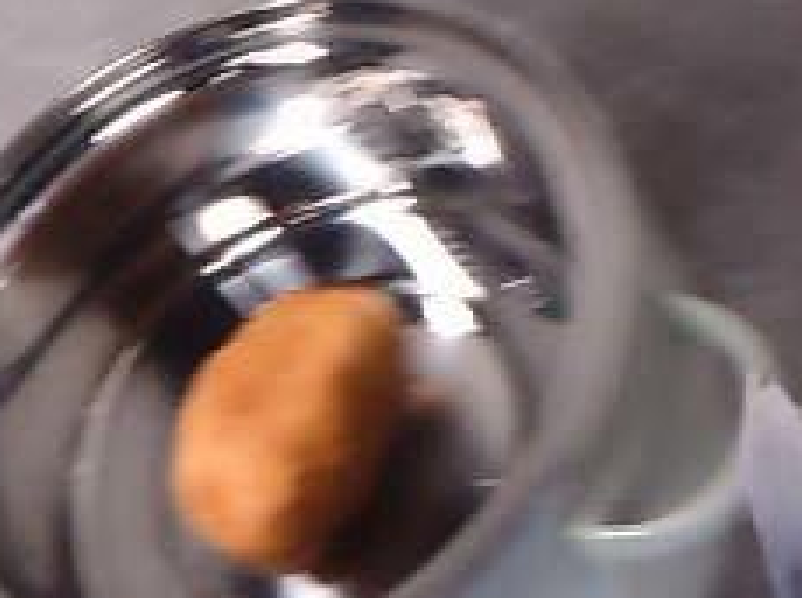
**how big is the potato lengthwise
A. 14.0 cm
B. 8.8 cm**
B

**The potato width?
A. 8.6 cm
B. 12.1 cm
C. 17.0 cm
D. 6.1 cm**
D

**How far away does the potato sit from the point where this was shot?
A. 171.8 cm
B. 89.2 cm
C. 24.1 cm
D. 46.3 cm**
D

